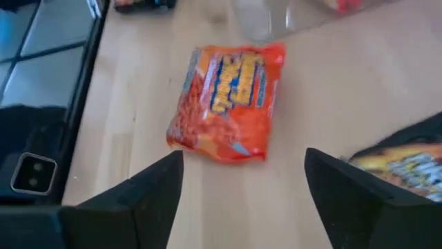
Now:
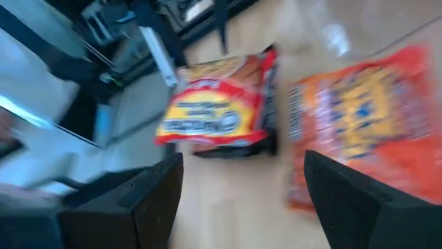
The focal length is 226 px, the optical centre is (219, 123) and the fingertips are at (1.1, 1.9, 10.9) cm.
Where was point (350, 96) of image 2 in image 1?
[229, 69]
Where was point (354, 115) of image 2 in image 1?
[226, 84]
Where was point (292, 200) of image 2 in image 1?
[171, 136]
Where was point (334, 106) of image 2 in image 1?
[217, 74]
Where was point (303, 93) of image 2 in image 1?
[201, 58]
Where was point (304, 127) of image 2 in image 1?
[193, 85]
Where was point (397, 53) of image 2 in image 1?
[270, 46]
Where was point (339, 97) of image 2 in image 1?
[222, 68]
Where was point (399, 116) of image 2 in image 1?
[253, 91]
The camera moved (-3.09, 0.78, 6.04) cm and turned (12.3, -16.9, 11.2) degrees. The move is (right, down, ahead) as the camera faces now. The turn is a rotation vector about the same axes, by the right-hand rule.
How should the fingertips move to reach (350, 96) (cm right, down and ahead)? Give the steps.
Same point in image 1: (229, 69)
Lens distortion: small
Corrected for the turn = (229, 69) rotated by (-12.3, 16.9, -11.2) degrees = (291, 109)
Shift in x = 291 - 350 = -59 px
Pixels from centre = 291 - 219 = 72 px
Depth = (focal length * move right - pixels from centre * move ahead) / shift = (226 * (-3.09) - 72 * 6.04) / (-59) = (-698.34 - 434.88) / (-59) = -1133.22 / (-59) = 19.2 cm
Right of the camera ~ 11.3 cm
Down from the camera ~ -2.4 cm
Offset = (right, down, depth) - fingertips = (11.3, -2.4, 19.2) - (1.1, 1.9, 10.9) = (10.2, -4.3, 8.3) cm
Is that point where the fingertips would close? no
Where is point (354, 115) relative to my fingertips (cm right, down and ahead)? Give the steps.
Same point in image 1: (226, 84)
Lens distortion: small
Corrected for the turn = (226, 84) rotated by (-12.3, 16.9, -11.2) degrees = (291, 125)
Shift in x = 291 - 354 = -63 px
Pixels from centre = 291 - 219 = 72 px
Depth = (focal length * move right - pixels from centre * move ahead) / shift = (226 * (-3.09) - 72 * 6.04) / (-63) = (-698.34 - 434.88) / (-63) = -1133.22 / (-63) = 18.0 cm
Right of the camera = (x - centre x) * depth / focal length = (354 - 219) * 18.0 / 226 = 10.8 cm
Down from the camera = (y - centre y) * depth / focal length = (115 - 123) * 18.0 / 226 = -0.6 cm
Offset = (right, down, depth) - fingertips = (10.8, -0.6, 18.0) - (1.1, 1.9, 10.9) = (9.7, -2.5, 7.1) cm
Is that point where the fingertips would close? no
